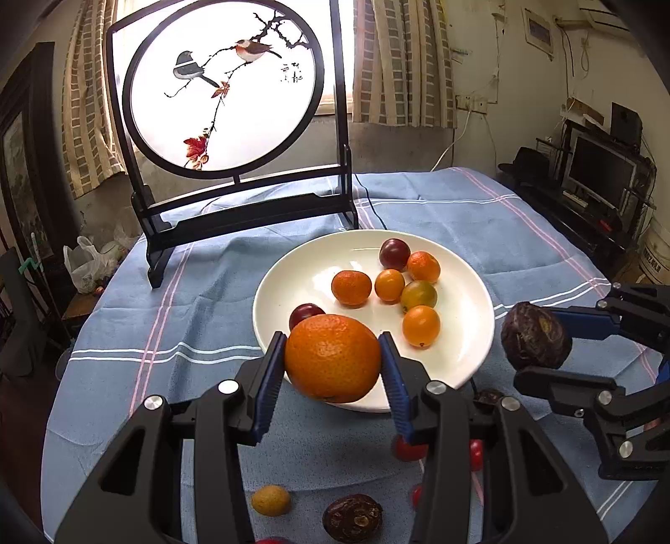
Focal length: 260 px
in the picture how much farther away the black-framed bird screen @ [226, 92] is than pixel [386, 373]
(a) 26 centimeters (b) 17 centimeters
b
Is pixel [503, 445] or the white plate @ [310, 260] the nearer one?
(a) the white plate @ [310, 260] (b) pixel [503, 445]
b
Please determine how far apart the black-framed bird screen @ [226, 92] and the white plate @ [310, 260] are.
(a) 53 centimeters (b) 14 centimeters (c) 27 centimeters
c
